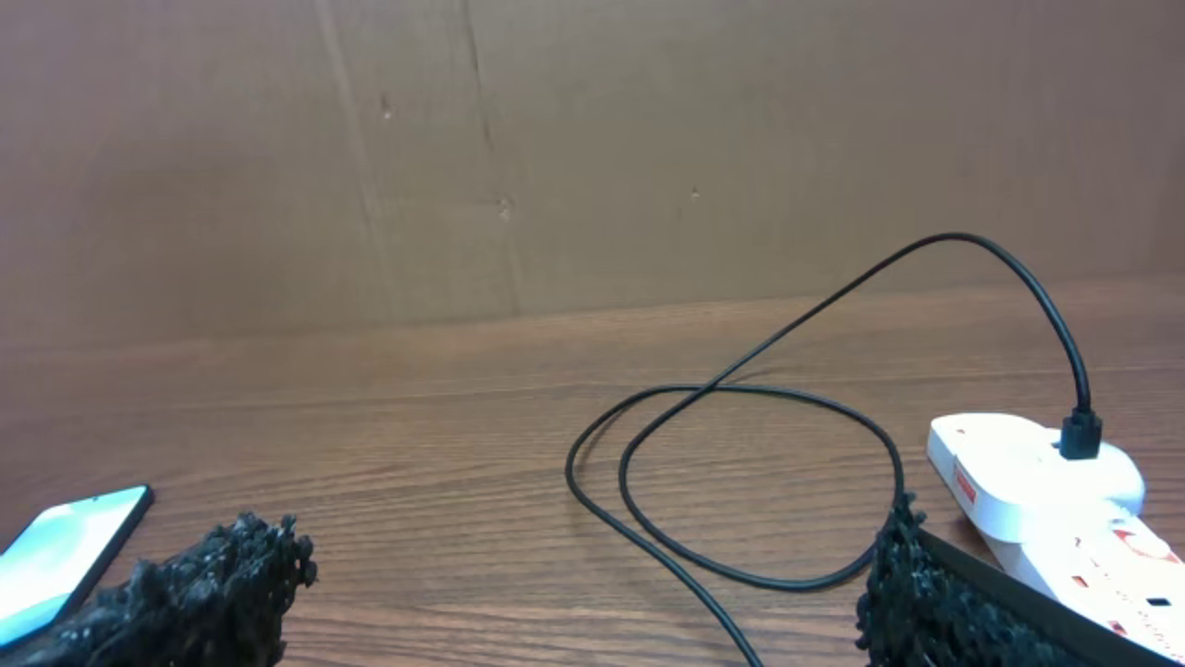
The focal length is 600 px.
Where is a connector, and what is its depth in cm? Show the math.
Location: (1084, 423)
Edges: (1080, 410), (1080, 458)
Apparent span = 458 - 410 = 48 px
Actual span ~ 2.3 cm
Distance from the camera = focal length * actual span / apparent span = 600 * 2.3 / 48 = 28.8 cm
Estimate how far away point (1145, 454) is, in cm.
35.2
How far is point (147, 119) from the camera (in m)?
0.621
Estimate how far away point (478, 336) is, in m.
0.625
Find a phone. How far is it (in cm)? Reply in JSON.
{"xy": [63, 549], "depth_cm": 38.6}
